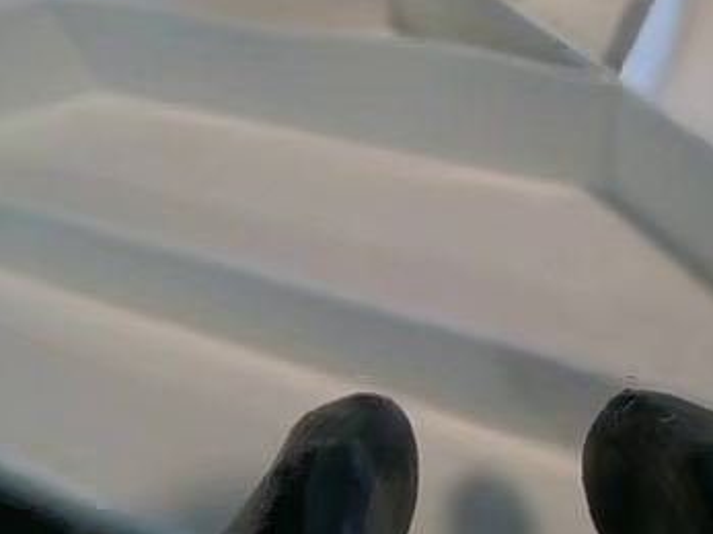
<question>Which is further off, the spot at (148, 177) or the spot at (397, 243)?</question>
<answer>spot at (148, 177)</answer>
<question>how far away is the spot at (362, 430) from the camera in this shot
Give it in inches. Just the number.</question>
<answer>3.3</answer>
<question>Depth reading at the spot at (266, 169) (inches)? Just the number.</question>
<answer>8.4</answer>
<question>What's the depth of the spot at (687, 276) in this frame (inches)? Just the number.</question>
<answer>6.4</answer>
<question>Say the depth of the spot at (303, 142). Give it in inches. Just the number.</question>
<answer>8.5</answer>
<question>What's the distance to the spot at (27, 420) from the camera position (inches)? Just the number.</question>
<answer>7.0</answer>
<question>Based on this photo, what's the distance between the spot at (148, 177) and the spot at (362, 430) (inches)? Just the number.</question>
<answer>6.1</answer>
